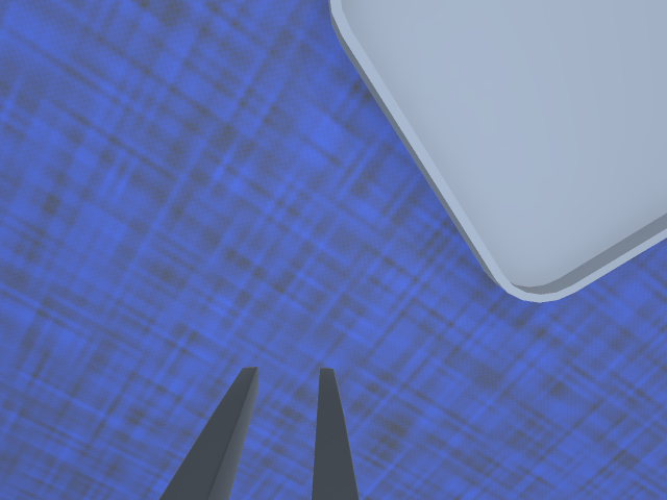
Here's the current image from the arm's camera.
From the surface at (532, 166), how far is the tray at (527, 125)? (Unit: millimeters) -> 15 mm
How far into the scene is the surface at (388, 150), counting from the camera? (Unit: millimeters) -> 136 mm
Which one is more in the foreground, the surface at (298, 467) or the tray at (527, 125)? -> the tray at (527, 125)
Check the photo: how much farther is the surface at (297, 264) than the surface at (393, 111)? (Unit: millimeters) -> 26 mm
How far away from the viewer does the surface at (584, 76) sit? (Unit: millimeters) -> 127 mm
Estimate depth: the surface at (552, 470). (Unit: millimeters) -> 180 mm
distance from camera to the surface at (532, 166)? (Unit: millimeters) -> 135 mm
